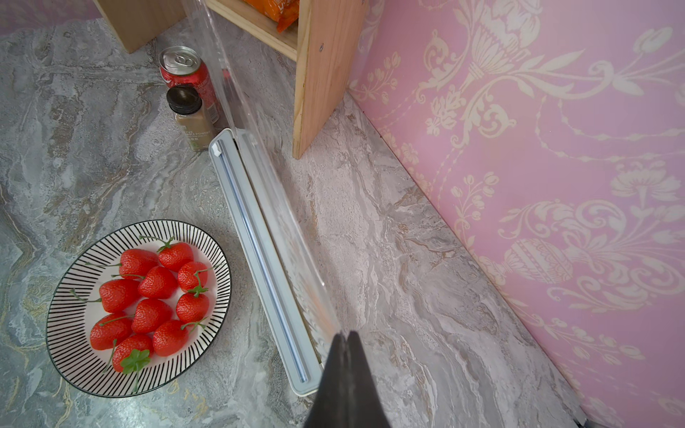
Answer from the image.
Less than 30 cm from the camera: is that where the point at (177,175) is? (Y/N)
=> N.
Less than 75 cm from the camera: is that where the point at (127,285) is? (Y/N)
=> Y.
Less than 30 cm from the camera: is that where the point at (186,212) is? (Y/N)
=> N.
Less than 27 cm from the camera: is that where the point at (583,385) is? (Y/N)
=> N.
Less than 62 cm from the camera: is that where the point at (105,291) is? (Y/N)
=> Y.
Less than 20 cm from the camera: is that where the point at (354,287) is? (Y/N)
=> N.
